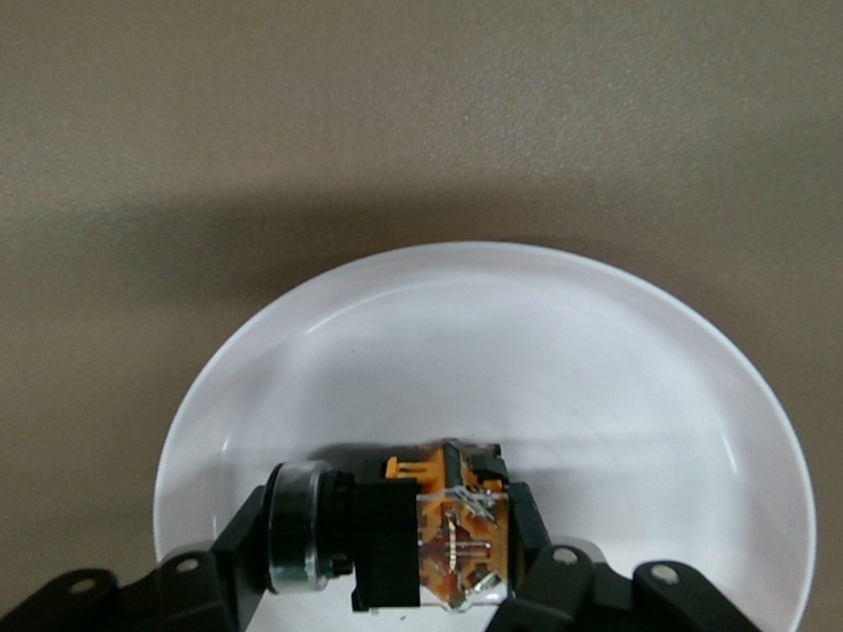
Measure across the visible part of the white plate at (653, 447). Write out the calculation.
Actual size ≈ 16.4 cm
Edges: (193, 383), (803, 456)
Apparent size = √((803 - 193)² + (456 - 383)²) = 614 px
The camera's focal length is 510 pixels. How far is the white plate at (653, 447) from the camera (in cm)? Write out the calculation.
Depth = focal length · actual size / apparent size = 510 · 16.4 / 614 = 13.6 cm
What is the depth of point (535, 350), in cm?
14.5
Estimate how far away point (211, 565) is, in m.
0.11
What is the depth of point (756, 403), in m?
0.14
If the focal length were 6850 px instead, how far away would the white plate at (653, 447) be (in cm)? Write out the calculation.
Depth = focal length · actual size / apparent size = 6850 · 16.4 / 614 = 183.0 cm
